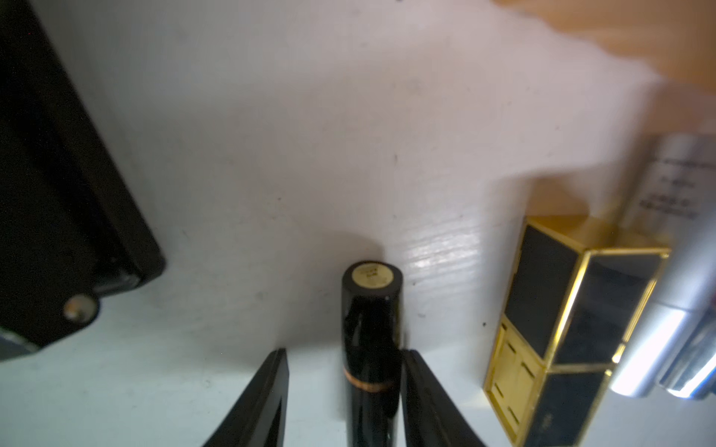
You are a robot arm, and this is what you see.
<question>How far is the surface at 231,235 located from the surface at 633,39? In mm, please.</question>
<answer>about 118 mm</answer>
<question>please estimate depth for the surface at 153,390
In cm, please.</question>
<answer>about 9.8 cm</answer>
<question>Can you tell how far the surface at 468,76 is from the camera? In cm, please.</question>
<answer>about 6.4 cm</answer>
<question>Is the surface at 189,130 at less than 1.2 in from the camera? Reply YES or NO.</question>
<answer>NO</answer>
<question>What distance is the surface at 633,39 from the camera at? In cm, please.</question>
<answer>about 6.3 cm</answer>
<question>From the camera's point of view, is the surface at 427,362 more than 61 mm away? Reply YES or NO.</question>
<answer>YES</answer>
